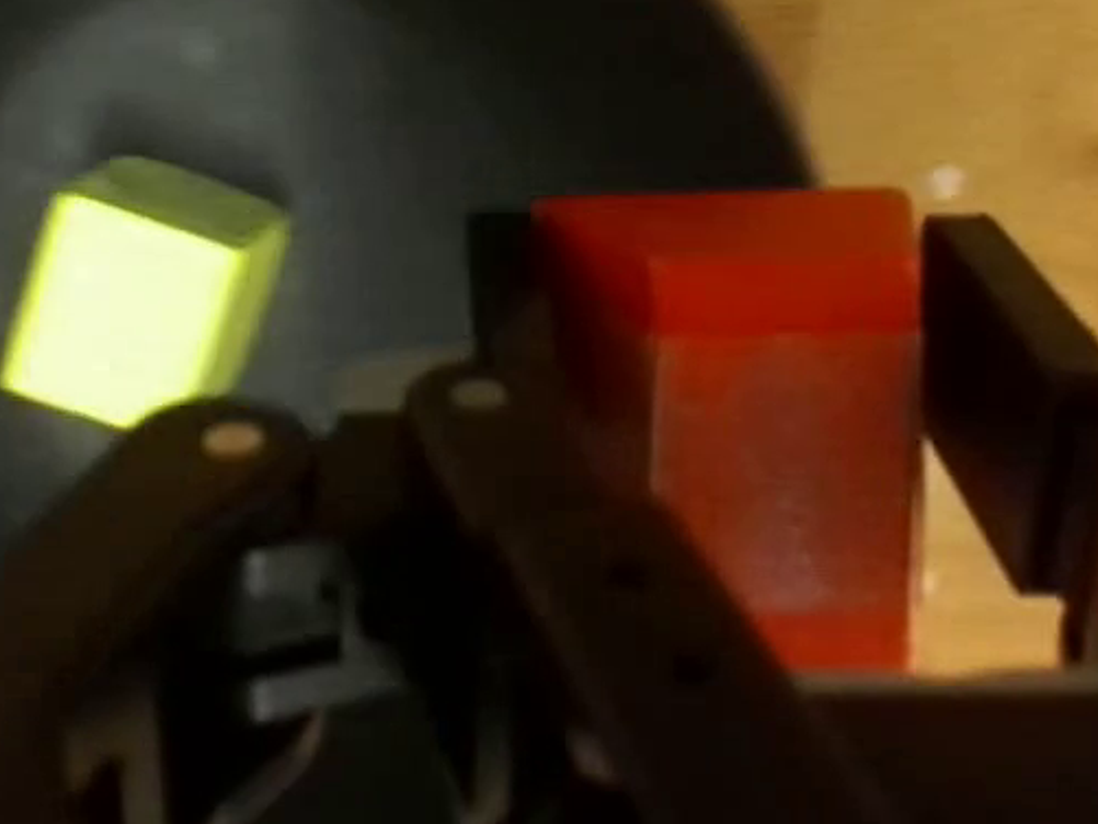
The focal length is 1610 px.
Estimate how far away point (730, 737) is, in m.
0.081
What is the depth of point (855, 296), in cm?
14.2
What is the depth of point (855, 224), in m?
0.153
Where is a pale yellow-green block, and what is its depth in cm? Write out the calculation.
Position in the image: (163, 246)
Endpoints: (104, 422), (184, 172)
Span in pixels = √((184 − 104)² + (422 − 172)²) = 262 px
True span ≈ 4.1 cm
Depth = focal length × true span / span in pixels = 1610 × 4.1 / 262 = 25.2 cm
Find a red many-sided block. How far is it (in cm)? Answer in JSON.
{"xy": [737, 294], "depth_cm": 14.2}
